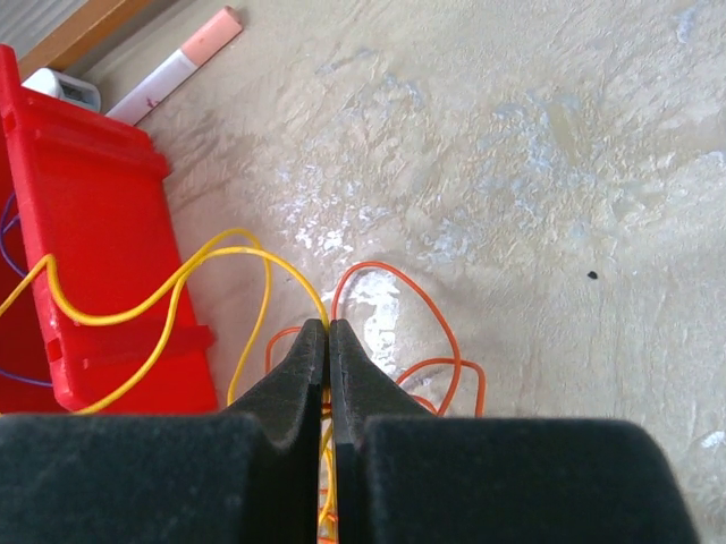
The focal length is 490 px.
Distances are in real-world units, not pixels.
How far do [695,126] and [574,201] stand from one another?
0.127 ft

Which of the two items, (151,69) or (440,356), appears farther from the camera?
(151,69)

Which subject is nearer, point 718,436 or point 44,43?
point 718,436

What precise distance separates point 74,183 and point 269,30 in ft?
0.36

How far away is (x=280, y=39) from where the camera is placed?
22.1 cm

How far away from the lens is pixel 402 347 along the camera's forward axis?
0.19m

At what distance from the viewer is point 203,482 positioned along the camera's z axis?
3.1cm

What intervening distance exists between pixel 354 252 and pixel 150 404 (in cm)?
10.0

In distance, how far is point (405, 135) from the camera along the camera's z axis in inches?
7.59

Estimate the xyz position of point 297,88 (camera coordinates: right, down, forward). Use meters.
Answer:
(-0.029, -0.080, 0.216)

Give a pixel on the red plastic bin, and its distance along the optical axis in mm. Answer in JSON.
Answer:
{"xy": [116, 194], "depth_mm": 210}

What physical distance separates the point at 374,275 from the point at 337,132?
0.06m

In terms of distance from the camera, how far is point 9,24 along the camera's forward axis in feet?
1.05

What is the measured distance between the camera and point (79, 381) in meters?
0.16

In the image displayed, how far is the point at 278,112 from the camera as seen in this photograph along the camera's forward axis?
8.63 inches

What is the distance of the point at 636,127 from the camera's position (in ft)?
0.53

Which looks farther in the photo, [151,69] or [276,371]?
[151,69]

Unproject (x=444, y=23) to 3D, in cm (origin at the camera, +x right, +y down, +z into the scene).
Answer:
(3.0, -9.4, 18.9)
